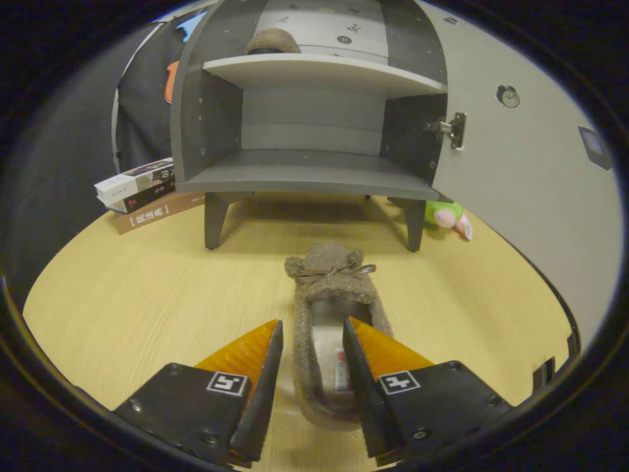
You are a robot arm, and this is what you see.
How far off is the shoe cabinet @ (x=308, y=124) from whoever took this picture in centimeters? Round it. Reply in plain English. Roughly 44 cm.
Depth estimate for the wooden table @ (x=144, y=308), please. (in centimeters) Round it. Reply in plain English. 19 cm.
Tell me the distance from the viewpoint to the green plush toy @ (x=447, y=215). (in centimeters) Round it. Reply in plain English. Its depth is about 35 cm.
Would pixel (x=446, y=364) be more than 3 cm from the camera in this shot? Yes.
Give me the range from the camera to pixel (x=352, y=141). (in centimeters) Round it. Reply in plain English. It's roughly 47 cm from the lens.
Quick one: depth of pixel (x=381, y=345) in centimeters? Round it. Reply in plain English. Pixel (x=381, y=345) sits about 10 cm away.
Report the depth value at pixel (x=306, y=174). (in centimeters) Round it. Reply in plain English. Close to 27 cm.
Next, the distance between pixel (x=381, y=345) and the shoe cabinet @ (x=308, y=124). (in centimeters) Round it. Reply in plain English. It's about 50 cm.
